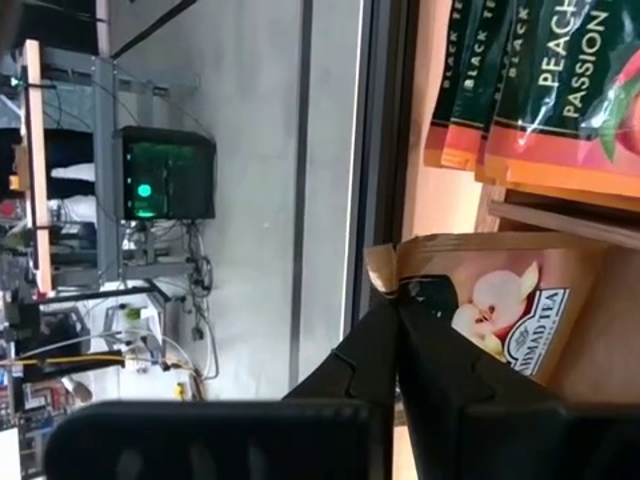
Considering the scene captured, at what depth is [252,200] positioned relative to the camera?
7.137 feet

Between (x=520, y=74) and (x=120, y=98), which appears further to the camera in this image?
(x=120, y=98)

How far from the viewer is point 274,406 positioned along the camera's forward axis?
3.7 centimetres

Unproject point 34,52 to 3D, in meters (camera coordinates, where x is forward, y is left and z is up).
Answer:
(2.193, 1.365, 0.899)

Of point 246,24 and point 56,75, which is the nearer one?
point 246,24

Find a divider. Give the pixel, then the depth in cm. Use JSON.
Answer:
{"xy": [623, 228], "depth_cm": 9.8}

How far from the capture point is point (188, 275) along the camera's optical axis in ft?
9.246

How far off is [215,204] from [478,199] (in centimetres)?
243.7

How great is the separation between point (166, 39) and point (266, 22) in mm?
1365

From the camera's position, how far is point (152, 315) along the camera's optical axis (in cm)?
307.9

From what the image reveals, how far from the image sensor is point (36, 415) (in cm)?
358.5

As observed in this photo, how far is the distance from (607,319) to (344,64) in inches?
61.07

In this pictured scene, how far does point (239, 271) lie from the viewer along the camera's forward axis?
7.711ft

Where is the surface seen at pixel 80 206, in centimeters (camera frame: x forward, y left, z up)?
(250.9, 131.9, 18.8)

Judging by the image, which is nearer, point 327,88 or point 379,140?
point 379,140

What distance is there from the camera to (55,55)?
91.81 inches

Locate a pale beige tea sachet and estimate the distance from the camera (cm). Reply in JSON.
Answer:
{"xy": [503, 314], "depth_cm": 11.3}

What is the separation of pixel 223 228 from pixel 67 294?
43.26 inches

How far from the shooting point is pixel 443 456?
66 millimetres
